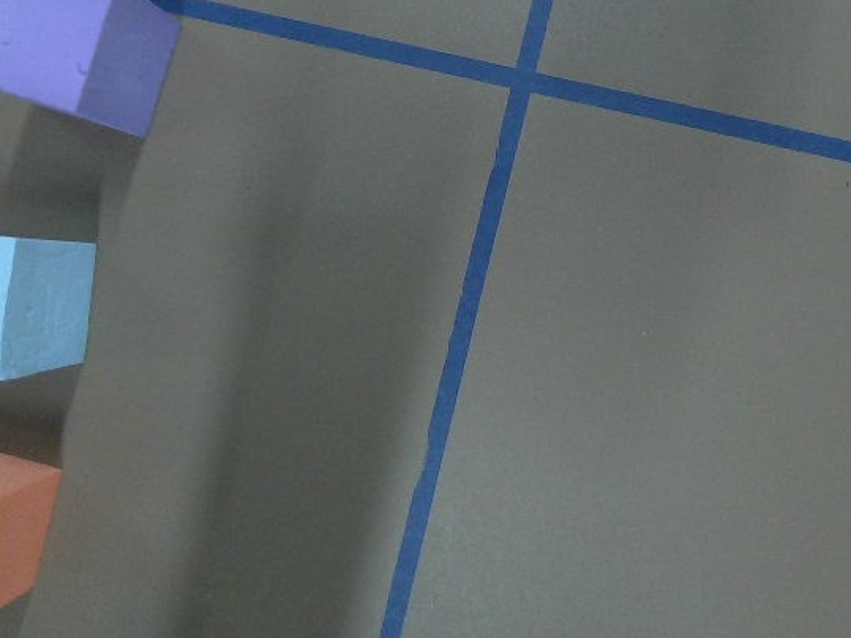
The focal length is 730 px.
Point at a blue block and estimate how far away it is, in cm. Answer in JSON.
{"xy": [32, 283], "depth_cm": 32.1}
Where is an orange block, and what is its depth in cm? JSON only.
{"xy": [14, 488], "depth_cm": 33.1}
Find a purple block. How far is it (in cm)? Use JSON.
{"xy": [71, 41], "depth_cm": 30.8}
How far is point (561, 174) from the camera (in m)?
0.36
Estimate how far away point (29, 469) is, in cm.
35.6
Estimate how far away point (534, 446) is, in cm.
35.8
